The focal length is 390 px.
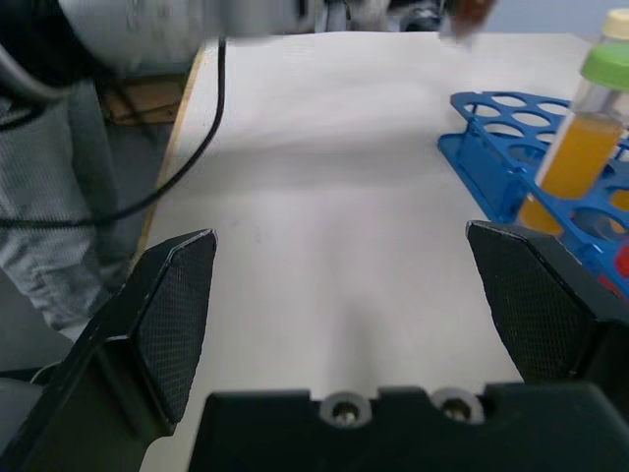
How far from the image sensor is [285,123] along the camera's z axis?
362 millimetres

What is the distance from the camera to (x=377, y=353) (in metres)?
0.187

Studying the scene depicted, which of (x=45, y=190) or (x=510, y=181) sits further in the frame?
(x=45, y=190)

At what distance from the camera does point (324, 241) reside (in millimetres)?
245

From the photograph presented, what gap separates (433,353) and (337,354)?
4.7 cm

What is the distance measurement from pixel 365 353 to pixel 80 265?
2.446 ft

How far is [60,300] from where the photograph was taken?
2.545ft

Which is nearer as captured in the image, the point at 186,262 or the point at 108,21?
the point at 186,262

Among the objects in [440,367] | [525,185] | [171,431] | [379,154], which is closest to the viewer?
[171,431]

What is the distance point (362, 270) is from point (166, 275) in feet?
0.544

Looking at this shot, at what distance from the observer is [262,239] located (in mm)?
246

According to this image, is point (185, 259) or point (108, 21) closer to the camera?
point (185, 259)

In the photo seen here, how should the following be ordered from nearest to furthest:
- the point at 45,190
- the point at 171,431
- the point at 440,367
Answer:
the point at 171,431, the point at 440,367, the point at 45,190

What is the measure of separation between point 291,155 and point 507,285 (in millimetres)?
256

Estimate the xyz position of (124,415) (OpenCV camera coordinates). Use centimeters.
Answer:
(-3.0, 3.0, 6.3)

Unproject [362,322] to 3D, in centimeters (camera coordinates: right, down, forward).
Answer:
(2.7, 4.5, 20.0)

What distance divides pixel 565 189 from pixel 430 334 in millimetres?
114

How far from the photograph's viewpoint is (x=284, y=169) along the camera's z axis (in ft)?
1.002

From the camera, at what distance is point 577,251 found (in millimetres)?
191

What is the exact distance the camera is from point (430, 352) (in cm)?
18.7

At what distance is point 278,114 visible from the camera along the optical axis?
14.81 inches

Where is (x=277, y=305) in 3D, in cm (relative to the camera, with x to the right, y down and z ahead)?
(-1.7, 3.7, 20.8)

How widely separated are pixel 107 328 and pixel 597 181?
26.7cm
